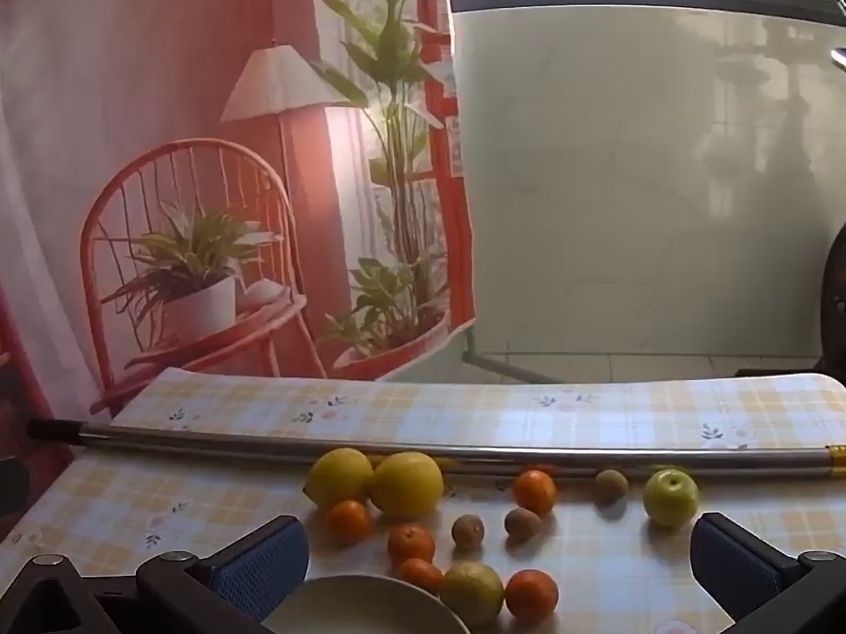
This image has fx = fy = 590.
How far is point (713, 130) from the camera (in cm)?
135.8
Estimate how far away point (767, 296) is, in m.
1.558
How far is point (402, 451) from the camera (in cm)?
55.3
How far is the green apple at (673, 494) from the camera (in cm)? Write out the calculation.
Actual size ≈ 4.8 cm
Edges: (649, 519), (691, 477)
Size in pixels = √((691 - 649)² + (519 - 477)²) = 59 px
Depth = focal length · actual size / size in pixels = 590 · 4.8 / 59 = 48.0 cm
